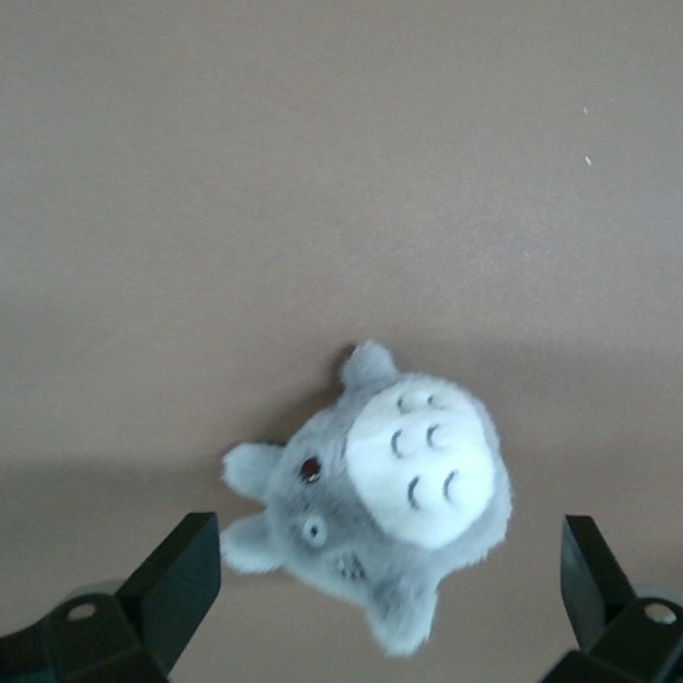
Query: Tool tip moves 3 centimetres along its heading. Still short of the pale grey plush toy at pixel <383, 498> afterwards?
Result: No.
Query: Give the up/down error between the gripper's forward axis and the pale grey plush toy at pixel <383, 498>, measured in the wrist camera view. Report lengths in centimetres.
Result: 0.7 centimetres up.
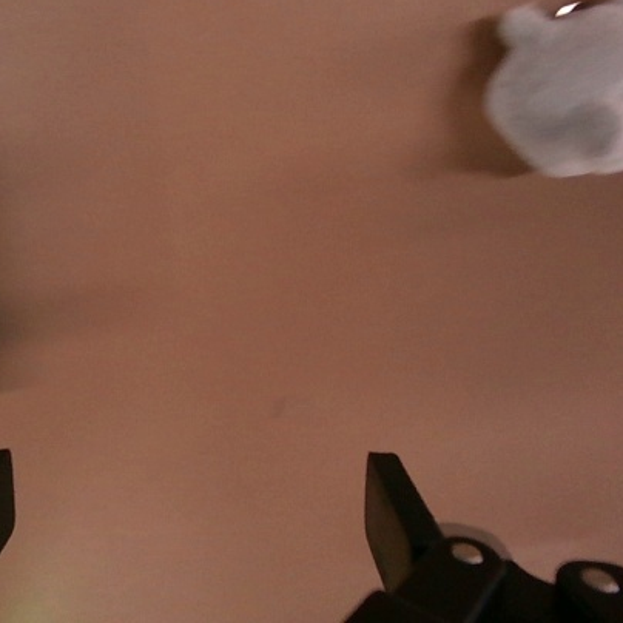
Query: Tool tip moves 10 centimetres along its heading. Still short of the pale grey plush toy at pixel <583, 84> afterwards?
Result: Yes.
Query: Give the up/down error between the gripper's forward axis and the pale grey plush toy at pixel <583, 84>, measured in the wrist camera view. Report lengths in centimetres.
Result: 13.8 centimetres up.
